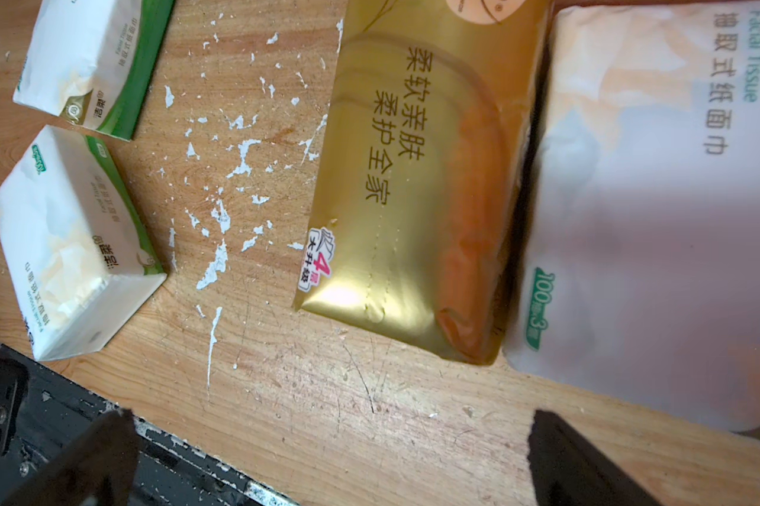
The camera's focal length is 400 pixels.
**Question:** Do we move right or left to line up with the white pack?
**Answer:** right

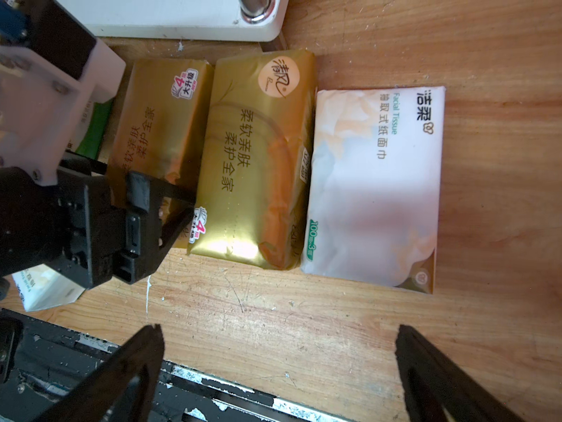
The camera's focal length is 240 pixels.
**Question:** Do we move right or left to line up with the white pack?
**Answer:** right

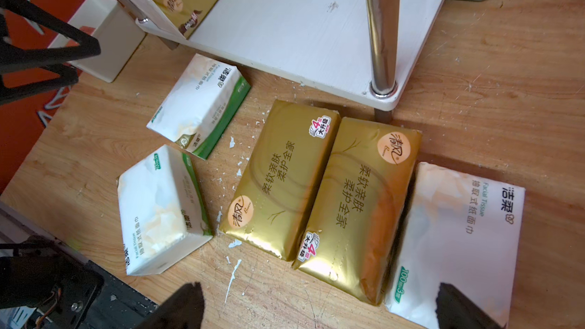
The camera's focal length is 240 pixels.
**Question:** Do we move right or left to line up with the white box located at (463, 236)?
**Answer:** right

